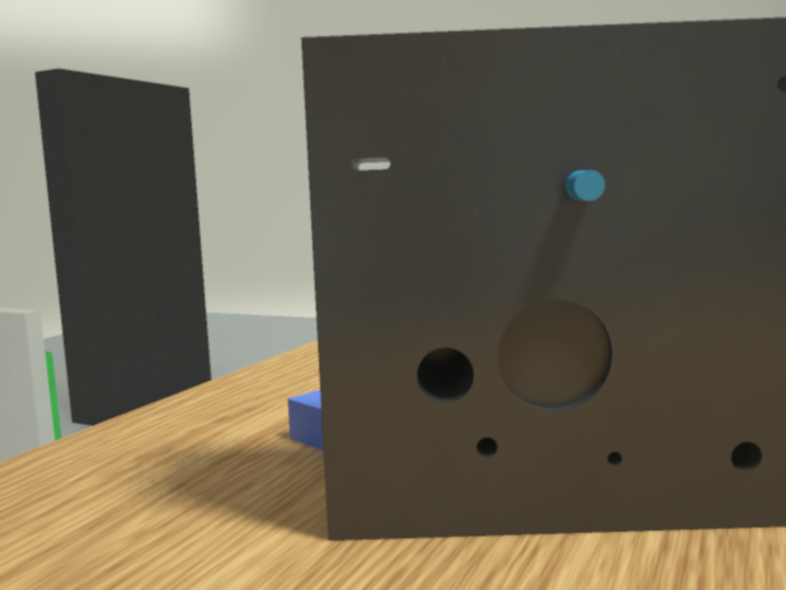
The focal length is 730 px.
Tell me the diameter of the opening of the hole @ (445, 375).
approximately 2 cm
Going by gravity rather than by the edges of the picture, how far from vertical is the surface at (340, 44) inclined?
approximately 0 degrees
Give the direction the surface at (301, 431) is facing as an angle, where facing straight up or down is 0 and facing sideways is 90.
approximately 90 degrees
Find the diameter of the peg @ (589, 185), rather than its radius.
approximately 1 cm
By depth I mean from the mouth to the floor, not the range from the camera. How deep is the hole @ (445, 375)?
approximately 4 cm
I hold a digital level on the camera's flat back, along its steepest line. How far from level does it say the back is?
approximately 82 degrees
